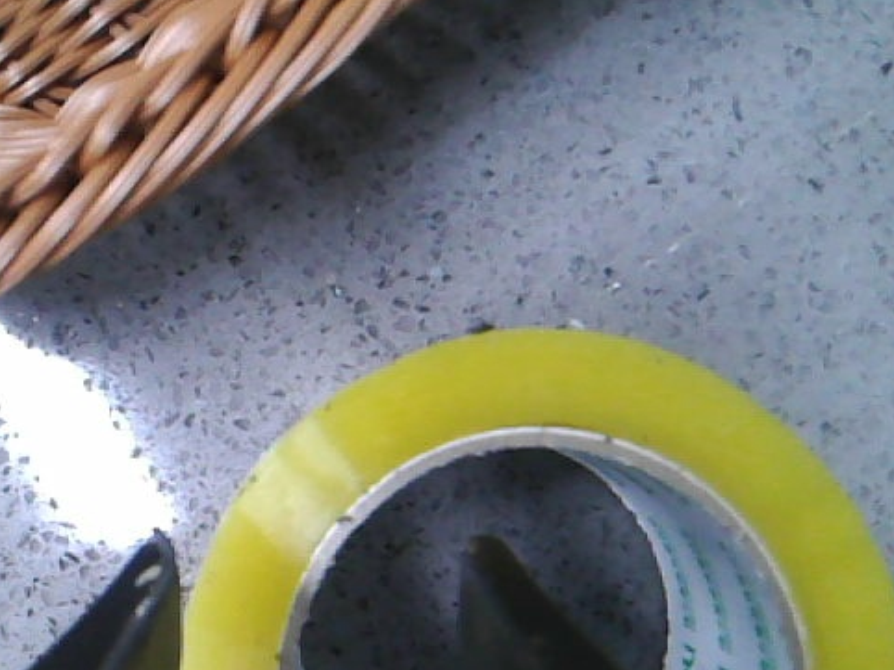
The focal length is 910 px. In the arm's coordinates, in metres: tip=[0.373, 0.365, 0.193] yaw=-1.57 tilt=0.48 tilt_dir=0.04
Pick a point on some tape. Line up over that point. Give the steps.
Tape: pixel (781, 657)
Where the gripper would land: (320, 585)
Gap right in the image ~ 0.072 m
Gap up in the image ~ -0.014 m
Image right, in the arm's axes = (cos(yaw), sin(yaw)) = (cos(-1.57), sin(-1.57)) = (0.001, -1.000)
Image up, in the arm's axes = (-sin(yaw), cos(yaw)) = (1.000, 0.001)
Move = gap right * image right + gap up * image up = 0.072 * (0.001, -1.000) + (-0.014) * (1.000, 0.001) = (-0.014, -0.072) m
Target = tip + move = (0.373, 0.365) + (-0.014, -0.072) = (0.359, 0.293) m
Distance to move = sqrt((-0.014)**2 + (-0.072)**2) = 0.073 m
Lined up before moving (within 0.02 m)? 0.073 >= 0.02, so no
